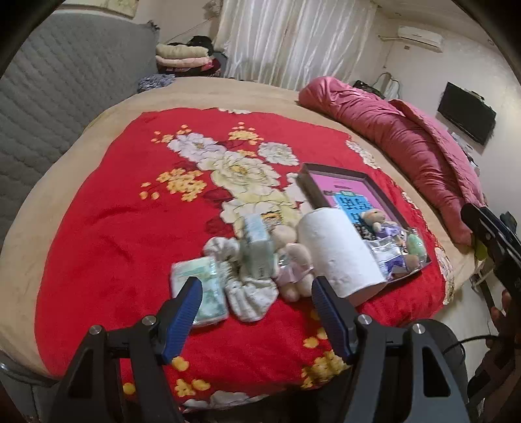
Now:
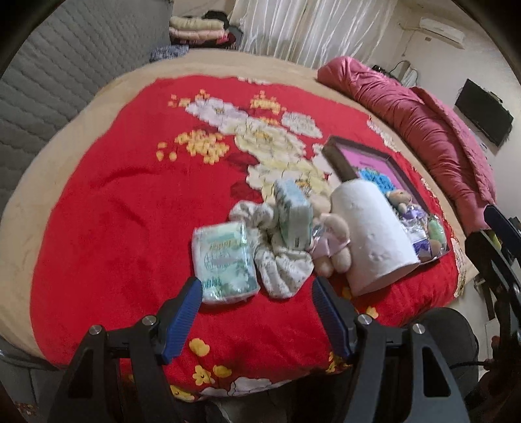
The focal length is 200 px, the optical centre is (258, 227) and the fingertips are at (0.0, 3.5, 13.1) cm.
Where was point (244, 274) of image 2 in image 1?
[213, 302]
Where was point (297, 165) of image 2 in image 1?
[270, 196]
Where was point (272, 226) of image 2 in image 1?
[239, 259]
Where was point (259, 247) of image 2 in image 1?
[228, 277]
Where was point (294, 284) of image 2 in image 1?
[259, 310]
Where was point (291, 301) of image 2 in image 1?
[259, 323]
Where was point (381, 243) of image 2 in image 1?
[341, 268]
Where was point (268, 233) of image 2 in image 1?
[236, 265]
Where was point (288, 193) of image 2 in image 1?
[251, 229]
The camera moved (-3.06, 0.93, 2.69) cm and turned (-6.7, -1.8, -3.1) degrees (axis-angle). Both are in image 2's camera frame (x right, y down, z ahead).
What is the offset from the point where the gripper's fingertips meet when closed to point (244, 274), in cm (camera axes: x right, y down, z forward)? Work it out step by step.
In image 1: (213, 302)
Lens distortion: too large to triangulate
Estimated depth ≈ 17.2 cm
Right of the camera ≈ -1.2 cm
Down from the camera ≈ 4.2 cm
From the fingertips = (right, down, depth) - fingertips = (-1.2, 4.2, 17.2) - (0.0, 3.5, 13.1) = (-1.2, 0.7, 4.1) cm
Would closing now pinch that exact spot? no
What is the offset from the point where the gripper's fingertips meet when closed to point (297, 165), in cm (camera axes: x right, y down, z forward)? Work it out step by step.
In image 1: (270, 196)
Lens distortion: too large to triangulate
Estimated depth ≈ 32.3 cm
Right of the camera ≈ 6.7 cm
Down from the camera ≈ -10.5 cm
From the fingertips = (right, down, depth) - fingertips = (6.7, -10.5, 32.3) - (0.0, 3.5, 13.1) = (6.7, -14.0, 19.2) cm
Would closing now pinch that exact spot? no
